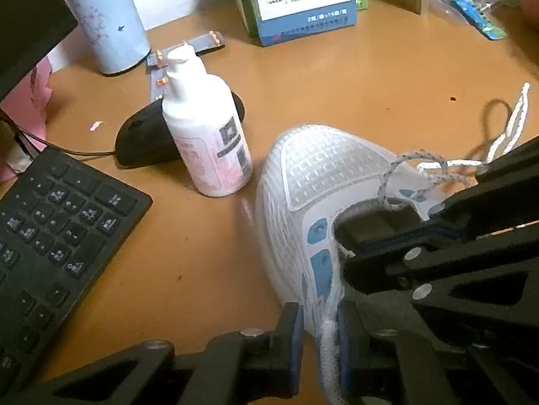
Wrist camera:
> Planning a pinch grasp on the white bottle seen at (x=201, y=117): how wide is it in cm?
Approximately 4.3 cm.
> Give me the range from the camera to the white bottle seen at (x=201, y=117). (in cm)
I'd estimate 25.3 cm.
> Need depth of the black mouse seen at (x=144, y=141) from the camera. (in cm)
32.6 cm, roughly.
